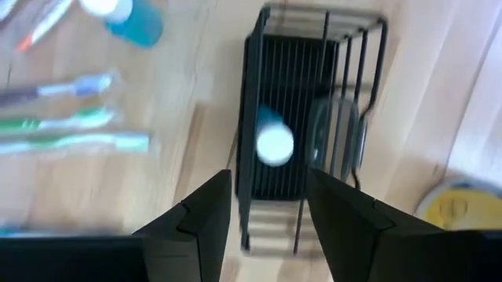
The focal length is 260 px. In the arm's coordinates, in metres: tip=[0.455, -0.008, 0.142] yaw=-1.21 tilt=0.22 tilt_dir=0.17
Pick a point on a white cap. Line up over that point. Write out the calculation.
White cap: at (273, 144)
Going straight down, the gripper lands at: (264, 159)
Error right in the picture ≈ 0.005 m
Error up in the picture ≈ 0.009 m
Picture right, in the arm's axes = (cos(yaw), sin(yaw)) = (cos(-1.21), sin(-1.21)) = (0.353, -0.936)
Picture up, in the arm's axes = (-sin(yaw), cos(yaw)) = (0.936, 0.353)
Move = error right · picture right + error up · picture up = 0.005 · (0.353, -0.936) + 0.009 · (0.936, 0.353) = (0.010, -0.002) m
Goal = tip + move = (0.455, -0.008) + (0.010, -0.002) = (0.465, -0.010) m
Distance to move = √(0.010² + (-0.002)²) = 0.010 m
Already lined up (within 0.02 m)? 0.010 < 0.02, so yes
